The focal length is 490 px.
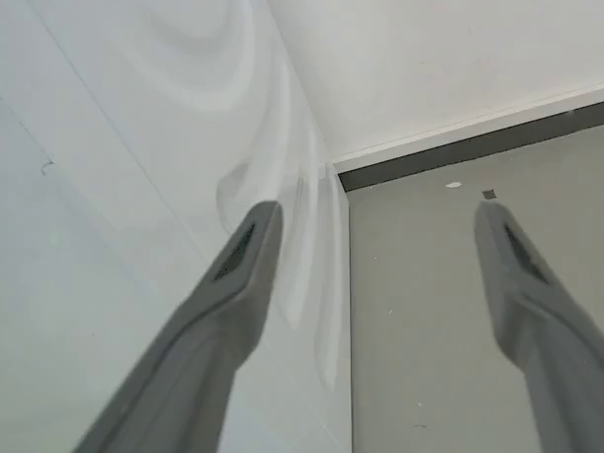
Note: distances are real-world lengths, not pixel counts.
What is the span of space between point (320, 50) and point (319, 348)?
16.61 inches

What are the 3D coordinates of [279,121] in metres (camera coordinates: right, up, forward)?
(-0.026, 0.119, 0.551)

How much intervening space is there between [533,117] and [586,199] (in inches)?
6.34

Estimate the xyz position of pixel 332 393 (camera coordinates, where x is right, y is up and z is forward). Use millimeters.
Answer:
(31, -162, 487)

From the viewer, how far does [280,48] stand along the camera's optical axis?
0.639 metres

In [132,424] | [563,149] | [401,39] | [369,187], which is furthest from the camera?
[369,187]

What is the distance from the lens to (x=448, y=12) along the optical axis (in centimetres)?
63.2

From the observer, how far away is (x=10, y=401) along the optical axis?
329mm

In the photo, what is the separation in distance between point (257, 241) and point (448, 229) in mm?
630

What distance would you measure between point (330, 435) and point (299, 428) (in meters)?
0.075

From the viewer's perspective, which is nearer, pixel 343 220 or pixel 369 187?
pixel 343 220

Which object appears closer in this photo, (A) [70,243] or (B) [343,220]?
(A) [70,243]

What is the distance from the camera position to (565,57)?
0.656m

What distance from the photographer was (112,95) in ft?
0.857

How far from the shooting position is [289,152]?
56.1 cm

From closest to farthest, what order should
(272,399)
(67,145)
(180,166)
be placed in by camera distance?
(67,145)
(180,166)
(272,399)

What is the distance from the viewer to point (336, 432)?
0.467 meters

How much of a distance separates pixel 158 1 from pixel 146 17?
30 mm

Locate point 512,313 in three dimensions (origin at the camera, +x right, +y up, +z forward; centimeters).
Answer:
(3.8, -1.6, 8.6)

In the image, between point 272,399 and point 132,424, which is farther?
point 272,399

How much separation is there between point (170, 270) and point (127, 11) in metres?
0.156

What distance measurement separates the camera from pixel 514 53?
660 mm

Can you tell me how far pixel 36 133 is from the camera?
0.208 meters
